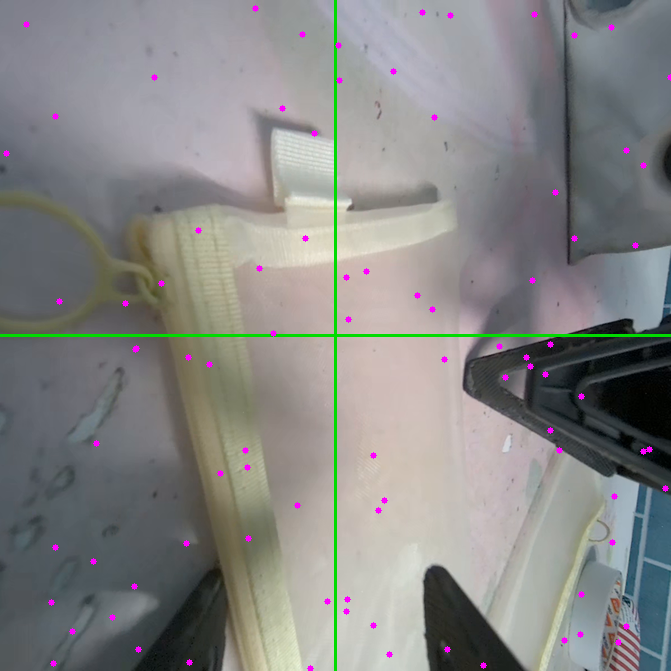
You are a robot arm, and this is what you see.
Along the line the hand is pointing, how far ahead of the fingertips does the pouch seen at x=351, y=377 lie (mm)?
44 millimeters
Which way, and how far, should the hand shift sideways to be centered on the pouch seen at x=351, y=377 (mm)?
right by 9 millimeters
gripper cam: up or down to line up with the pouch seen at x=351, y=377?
up
